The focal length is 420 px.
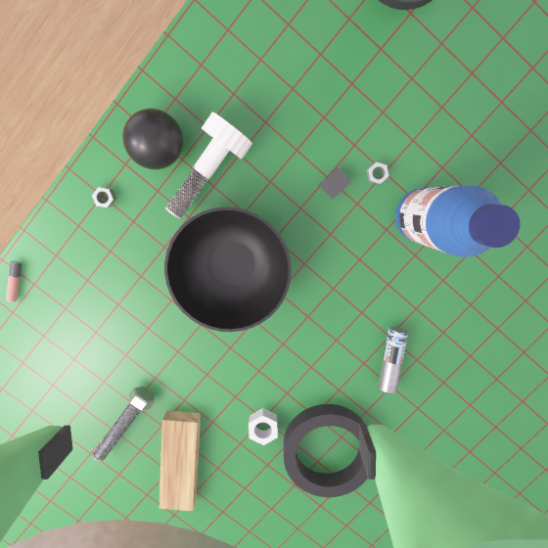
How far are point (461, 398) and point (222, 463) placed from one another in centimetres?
29.0

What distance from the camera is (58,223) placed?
0.456m

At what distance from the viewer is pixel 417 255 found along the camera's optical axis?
1.502ft

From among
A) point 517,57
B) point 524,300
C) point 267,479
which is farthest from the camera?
point 267,479

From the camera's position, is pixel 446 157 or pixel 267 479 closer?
pixel 446 157

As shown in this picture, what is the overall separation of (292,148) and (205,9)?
0.157 metres

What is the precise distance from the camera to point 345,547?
1.725 feet

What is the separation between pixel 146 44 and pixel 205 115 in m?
1.027

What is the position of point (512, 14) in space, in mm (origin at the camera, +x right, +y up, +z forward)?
(232, 253, 413)

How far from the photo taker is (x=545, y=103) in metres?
0.428

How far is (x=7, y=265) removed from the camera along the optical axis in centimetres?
46.5

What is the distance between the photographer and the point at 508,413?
0.490m

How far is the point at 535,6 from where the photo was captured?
1.350 feet

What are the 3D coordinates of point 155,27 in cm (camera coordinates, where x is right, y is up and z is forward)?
(-35.1, 72.7, 125.3)

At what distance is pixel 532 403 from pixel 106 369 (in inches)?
19.36

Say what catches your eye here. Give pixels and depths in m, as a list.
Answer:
- bottle (457, 219): 0.320 m
- bowl (227, 269): 0.459 m
- battery (392, 359): 0.458 m
- nut (384, 170): 0.434 m
- bolt (208, 161): 0.409 m
- block (335, 183): 0.433 m

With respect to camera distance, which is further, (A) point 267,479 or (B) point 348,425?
(A) point 267,479

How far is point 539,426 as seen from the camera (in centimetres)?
49.3
